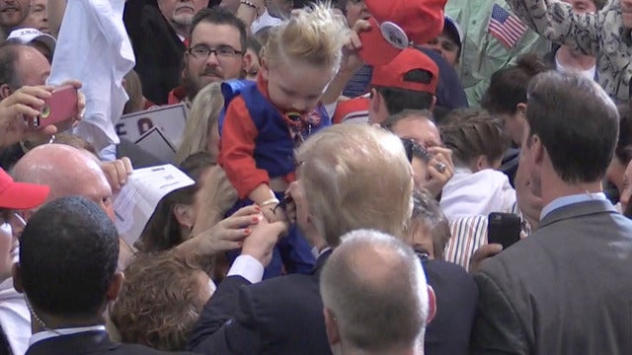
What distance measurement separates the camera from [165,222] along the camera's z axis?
5527 mm

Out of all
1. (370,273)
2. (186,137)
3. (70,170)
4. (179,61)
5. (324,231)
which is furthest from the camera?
(179,61)

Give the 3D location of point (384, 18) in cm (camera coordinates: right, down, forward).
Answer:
(29, -67, 577)

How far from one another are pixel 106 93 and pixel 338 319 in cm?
356

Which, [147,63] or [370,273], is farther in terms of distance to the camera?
[147,63]

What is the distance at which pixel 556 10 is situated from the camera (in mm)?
6500

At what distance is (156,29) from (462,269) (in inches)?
194

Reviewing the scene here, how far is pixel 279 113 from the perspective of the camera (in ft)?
17.3

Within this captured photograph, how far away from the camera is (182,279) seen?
4.36 metres

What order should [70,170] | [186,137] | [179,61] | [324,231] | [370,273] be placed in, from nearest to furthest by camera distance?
1. [370,273]
2. [324,231]
3. [70,170]
4. [186,137]
5. [179,61]

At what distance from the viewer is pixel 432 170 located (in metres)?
5.51

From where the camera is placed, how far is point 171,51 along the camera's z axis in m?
8.26

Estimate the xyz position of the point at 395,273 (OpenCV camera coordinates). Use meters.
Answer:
(0.18, 0.22, 3.08)

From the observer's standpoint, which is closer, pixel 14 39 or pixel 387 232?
pixel 387 232

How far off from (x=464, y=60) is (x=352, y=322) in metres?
5.93

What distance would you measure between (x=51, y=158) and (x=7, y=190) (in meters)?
0.69

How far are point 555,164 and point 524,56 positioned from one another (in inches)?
153

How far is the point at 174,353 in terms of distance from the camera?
3500 mm

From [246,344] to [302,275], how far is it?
24 cm

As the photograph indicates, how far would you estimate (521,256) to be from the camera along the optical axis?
3.62 meters

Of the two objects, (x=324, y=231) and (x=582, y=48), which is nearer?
(x=324, y=231)

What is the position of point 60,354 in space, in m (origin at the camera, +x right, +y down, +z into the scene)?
(-0.63, 0.44, 3.41)

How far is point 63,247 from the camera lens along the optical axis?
3436mm
